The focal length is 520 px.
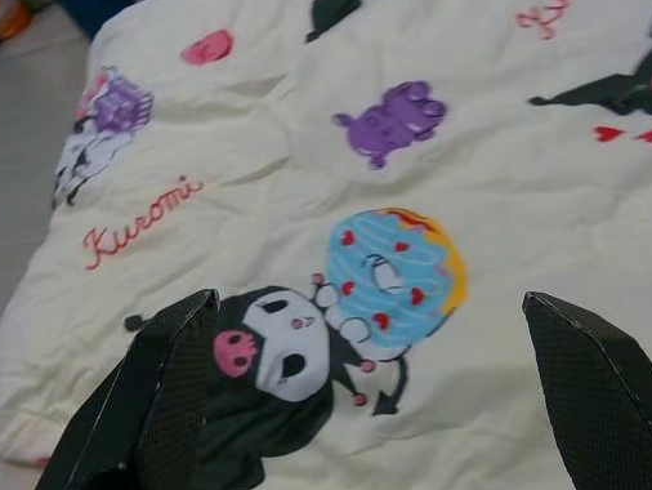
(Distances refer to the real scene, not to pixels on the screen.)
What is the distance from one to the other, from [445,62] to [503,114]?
97 millimetres

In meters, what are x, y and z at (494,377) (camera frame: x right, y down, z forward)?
(0.112, 0.088, 0.352)

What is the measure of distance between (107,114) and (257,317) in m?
0.375

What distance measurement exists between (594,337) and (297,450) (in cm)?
34.1

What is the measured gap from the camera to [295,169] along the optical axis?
52.3cm

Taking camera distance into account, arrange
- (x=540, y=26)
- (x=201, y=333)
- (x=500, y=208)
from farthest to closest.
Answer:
(x=540, y=26) > (x=500, y=208) > (x=201, y=333)

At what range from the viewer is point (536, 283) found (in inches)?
15.21

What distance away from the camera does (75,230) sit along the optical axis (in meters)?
0.567

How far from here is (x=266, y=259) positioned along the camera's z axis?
47.0cm

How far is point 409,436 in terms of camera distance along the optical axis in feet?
1.191

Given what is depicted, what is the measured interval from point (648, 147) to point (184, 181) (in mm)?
427

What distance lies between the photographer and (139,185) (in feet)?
1.857

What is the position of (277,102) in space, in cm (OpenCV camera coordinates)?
(-5.3, -15.6, 58.4)

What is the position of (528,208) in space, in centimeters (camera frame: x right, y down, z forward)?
(16.7, -3.0, 43.2)

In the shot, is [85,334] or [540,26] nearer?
[85,334]

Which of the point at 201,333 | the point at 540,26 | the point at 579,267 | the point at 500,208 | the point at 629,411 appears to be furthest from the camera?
the point at 540,26

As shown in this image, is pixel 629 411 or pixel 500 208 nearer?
pixel 629 411

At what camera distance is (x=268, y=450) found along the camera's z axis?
1.312 ft

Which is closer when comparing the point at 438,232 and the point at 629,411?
the point at 629,411

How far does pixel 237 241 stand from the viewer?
490 mm

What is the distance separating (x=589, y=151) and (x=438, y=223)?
14.1cm

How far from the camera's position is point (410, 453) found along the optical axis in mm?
360

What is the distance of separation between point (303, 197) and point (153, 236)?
154 mm
